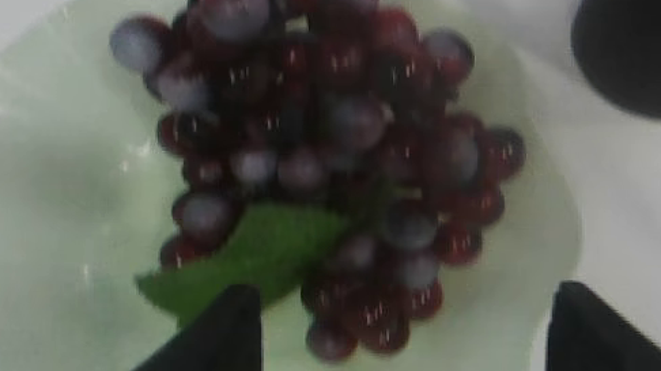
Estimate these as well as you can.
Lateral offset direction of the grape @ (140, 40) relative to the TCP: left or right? left
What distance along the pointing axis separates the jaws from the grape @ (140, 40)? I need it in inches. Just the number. 3.8
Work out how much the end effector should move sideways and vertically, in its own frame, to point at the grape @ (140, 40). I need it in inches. left 3.0, up 1.3
